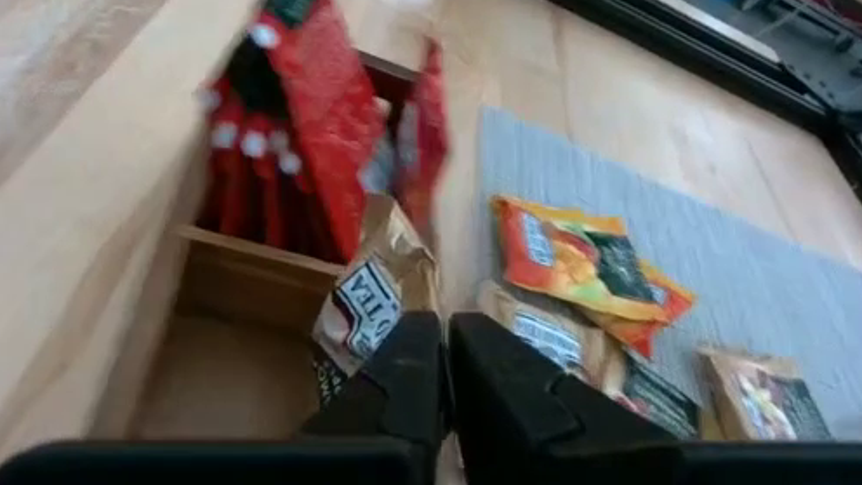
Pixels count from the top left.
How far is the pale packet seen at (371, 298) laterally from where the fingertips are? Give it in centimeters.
Roughly 1.4 cm left.

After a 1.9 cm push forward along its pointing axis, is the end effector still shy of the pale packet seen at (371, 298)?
no

